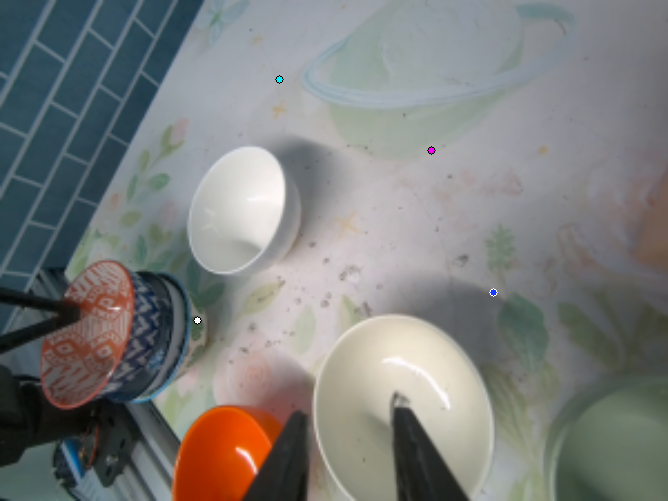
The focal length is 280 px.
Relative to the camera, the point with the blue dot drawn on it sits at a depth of 22.3 centimeters.
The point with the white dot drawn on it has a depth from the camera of 29.6 centimeters.
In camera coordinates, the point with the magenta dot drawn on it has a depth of 27.3 centimeters.
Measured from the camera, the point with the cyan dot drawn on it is 38.7 centimeters away.
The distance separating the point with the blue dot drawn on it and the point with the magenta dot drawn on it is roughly 13.5 centimeters.
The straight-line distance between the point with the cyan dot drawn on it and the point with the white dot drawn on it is 30.5 centimeters.
